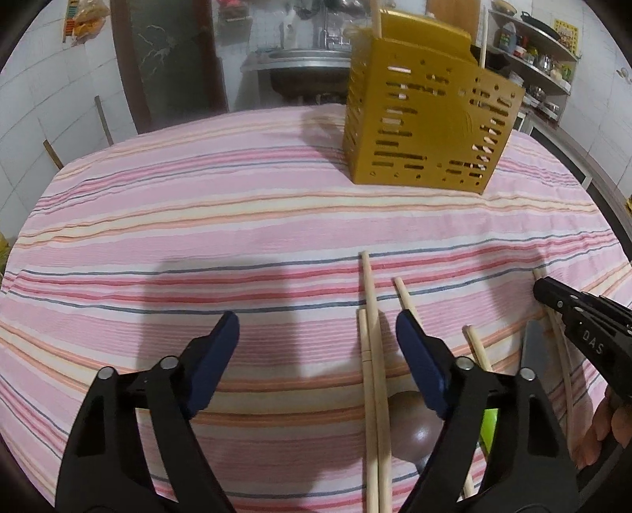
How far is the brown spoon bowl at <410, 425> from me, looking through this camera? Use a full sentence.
From where the picture was taken, the brown spoon bowl at <410, 425> is about 0.095 m away.
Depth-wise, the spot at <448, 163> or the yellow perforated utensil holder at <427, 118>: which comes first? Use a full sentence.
Measured from the camera, the closer of the spot at <448, 163> and the yellow perforated utensil holder at <427, 118> is the yellow perforated utensil holder at <427, 118>.
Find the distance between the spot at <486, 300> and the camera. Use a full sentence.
The camera depth at the spot at <486, 300> is 0.136 m.
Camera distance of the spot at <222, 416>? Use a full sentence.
Looking through the camera, the spot at <222, 416> is about 0.097 m away.
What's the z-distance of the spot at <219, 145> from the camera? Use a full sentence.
The distance from the camera to the spot at <219, 145> comes out to 0.242 m.
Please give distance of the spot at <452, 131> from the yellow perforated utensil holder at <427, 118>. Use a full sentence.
The straight-line distance between the spot at <452, 131> and the yellow perforated utensil holder at <427, 118> is 0.029 m.
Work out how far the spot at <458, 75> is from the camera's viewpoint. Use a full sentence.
The z-distance from the camera to the spot at <458, 75> is 0.122 m.
